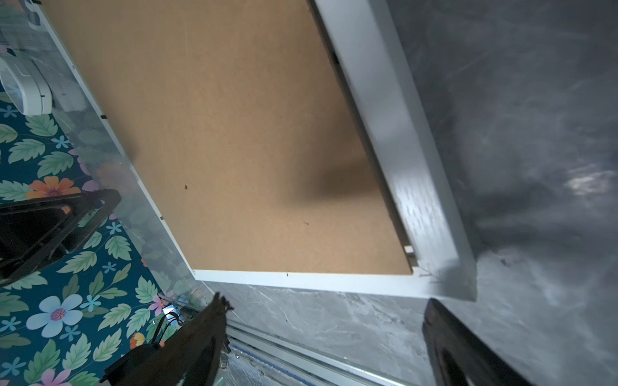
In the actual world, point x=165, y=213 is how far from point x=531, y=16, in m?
I get 0.366 meters.
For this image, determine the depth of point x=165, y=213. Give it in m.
Roughly 0.289 meters from the viewpoint.
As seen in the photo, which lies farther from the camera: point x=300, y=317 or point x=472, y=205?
Point x=300, y=317.
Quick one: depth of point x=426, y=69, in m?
Looks like 0.091 meters.
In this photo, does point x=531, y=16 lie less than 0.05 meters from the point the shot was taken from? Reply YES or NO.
NO
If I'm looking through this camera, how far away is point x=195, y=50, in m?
Looks like 0.131 meters.
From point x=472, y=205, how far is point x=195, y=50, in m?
Roughly 0.174 meters in a straight line.
